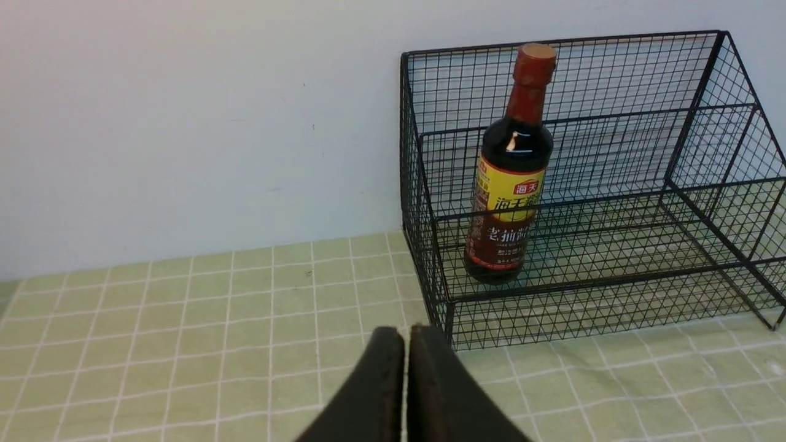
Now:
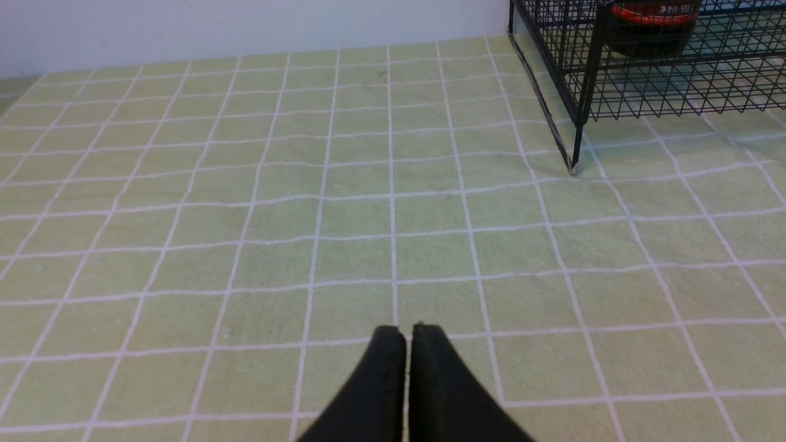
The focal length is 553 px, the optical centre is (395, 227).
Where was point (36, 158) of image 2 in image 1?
[36, 380]
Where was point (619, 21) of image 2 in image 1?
[472, 264]
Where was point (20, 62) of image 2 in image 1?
[1, 271]
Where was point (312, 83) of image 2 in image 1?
[253, 286]
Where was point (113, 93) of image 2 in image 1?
[89, 302]
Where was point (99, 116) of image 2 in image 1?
[81, 331]
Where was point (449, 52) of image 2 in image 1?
[359, 249]
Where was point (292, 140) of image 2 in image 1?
[242, 352]
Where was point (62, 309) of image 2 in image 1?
out of view
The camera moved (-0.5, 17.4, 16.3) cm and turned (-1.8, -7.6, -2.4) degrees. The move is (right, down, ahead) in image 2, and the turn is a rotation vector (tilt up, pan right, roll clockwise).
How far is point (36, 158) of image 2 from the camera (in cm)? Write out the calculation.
Same point in image 1: (36, 380)
Lens distortion: small
Corrected for the turn = (36, 380) rotated by (1.8, 7.6, 2.4) degrees = (130, 339)
Parallax in y = 339 - 158 = 181 px
Pixels from centre = 339 - 227 = 112 px
Depth = (focal length * move down - pixels from centre * move ahead) / parallax = (553 * 17.4 - 112 * 16.3) / 181 = (9622.2 - 1825.6) / 181 = 7796.6 / 181 = 43.1 cm
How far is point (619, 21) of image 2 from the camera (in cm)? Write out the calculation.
Same point in image 1: (472, 264)
Lens distortion: small
Corrected for the turn = (472, 264) rotated by (1.8, 7.6, 2.4) degrees = (547, 252)
Parallax in y = 252 - 21 = 231 px
Pixels from centre = 252 - 227 = 25 px
Depth = (focal length * move down - pixels from centre * move ahead) / parallax = (553 * 17.4 - 25 * 16.3) / 231 = (9622.2 - 407.5) / 231 = 9214.7 / 231 = 39.9 cm
